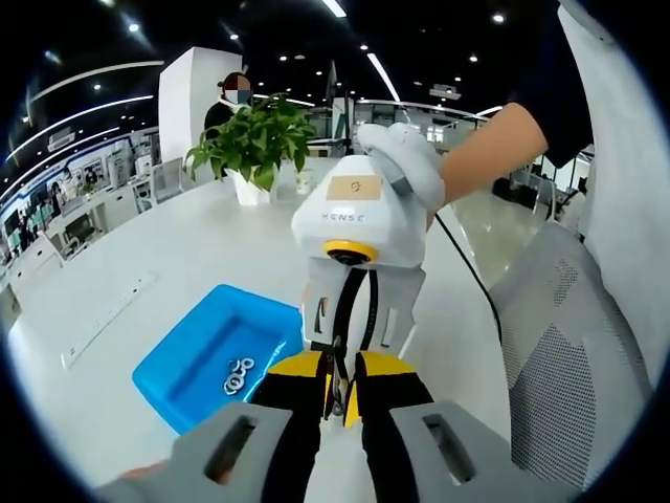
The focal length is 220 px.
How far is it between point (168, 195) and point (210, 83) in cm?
181.8

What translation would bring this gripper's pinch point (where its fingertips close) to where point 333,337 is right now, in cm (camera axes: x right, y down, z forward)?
(-0.8, 0.2, 3.5)

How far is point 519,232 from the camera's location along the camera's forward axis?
2.60 meters

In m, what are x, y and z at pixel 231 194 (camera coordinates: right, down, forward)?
(-0.426, -0.231, 0.784)

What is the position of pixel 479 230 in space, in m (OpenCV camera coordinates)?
(1.913, -0.310, 2.572)

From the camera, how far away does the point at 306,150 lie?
0.59 m

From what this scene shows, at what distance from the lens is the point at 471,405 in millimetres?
156

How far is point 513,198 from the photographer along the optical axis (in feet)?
12.50

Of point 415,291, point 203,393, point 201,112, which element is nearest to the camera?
point 415,291

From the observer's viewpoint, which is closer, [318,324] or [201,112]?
[318,324]

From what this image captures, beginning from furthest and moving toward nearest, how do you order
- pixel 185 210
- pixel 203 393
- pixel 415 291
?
1. pixel 185 210
2. pixel 203 393
3. pixel 415 291

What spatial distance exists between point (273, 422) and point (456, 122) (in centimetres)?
636.2

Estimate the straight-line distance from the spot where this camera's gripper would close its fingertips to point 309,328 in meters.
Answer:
0.05

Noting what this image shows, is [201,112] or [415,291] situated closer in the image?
[415,291]

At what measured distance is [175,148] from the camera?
230.2 centimetres

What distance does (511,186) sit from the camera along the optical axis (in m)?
3.77

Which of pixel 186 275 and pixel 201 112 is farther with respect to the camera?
pixel 201 112

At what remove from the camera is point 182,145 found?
2250mm

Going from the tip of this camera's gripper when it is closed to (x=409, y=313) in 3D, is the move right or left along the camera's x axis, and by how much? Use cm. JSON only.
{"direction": "right", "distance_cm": 4.3}

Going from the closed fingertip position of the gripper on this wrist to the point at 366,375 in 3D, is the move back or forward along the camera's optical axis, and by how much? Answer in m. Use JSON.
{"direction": "back", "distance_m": 0.033}

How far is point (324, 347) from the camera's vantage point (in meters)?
0.15

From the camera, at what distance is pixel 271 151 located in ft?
1.71

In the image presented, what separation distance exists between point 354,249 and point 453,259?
14.55 inches

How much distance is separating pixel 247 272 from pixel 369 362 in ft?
1.01

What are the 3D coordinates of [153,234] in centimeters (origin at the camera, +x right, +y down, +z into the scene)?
(-55.2, -5.5, 48.4)

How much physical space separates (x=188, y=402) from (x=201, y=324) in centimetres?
9.5

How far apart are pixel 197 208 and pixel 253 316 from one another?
622mm
